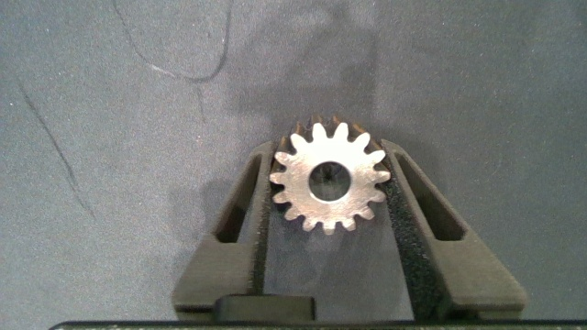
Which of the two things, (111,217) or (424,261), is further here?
(111,217)

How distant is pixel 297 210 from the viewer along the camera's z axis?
10.7cm

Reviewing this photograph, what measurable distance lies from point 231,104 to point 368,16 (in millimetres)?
62

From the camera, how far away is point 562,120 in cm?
11.9

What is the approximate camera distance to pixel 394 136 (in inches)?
4.82

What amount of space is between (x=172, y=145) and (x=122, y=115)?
0.023 metres

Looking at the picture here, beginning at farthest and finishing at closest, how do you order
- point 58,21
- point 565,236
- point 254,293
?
point 565,236, point 58,21, point 254,293

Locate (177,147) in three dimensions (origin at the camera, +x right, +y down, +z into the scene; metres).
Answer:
(-0.051, -0.008, 0.127)

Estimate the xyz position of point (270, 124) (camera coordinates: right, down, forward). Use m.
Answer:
(-0.011, -0.017, 0.123)

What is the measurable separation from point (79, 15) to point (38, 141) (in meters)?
0.057

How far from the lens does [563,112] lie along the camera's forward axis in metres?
0.118

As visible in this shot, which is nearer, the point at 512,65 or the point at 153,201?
the point at 512,65

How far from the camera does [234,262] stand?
0.070 metres

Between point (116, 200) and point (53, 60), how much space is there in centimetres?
6.2

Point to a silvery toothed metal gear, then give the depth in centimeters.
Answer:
[327, 177], 11.1 centimeters

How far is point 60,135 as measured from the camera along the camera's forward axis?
126 mm

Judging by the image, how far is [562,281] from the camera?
14.2 centimetres

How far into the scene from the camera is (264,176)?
9.9 centimetres
